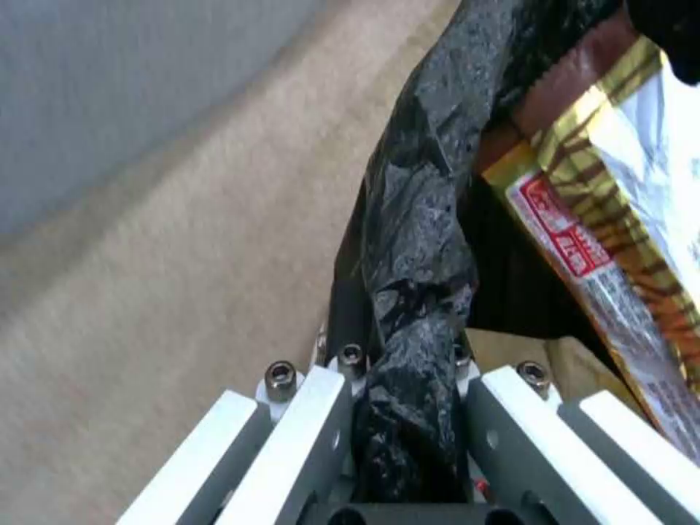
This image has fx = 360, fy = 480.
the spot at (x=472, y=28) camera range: 139 millimetres
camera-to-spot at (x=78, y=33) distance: 293 millimetres
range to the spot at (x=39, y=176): 346 millimetres
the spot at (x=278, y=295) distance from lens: 425 millimetres
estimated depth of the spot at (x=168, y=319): 382 millimetres
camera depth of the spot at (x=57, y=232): 381 millimetres
